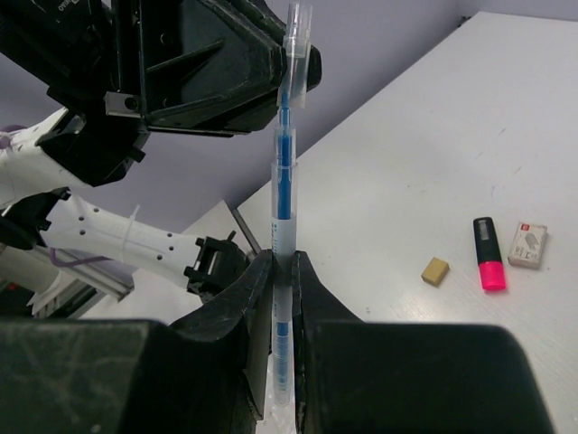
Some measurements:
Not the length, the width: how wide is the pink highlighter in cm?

2.6 cm

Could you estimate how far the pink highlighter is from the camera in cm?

42.9 cm

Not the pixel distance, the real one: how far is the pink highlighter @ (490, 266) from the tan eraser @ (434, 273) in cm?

6.7 cm

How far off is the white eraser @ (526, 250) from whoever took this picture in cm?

42.1 cm

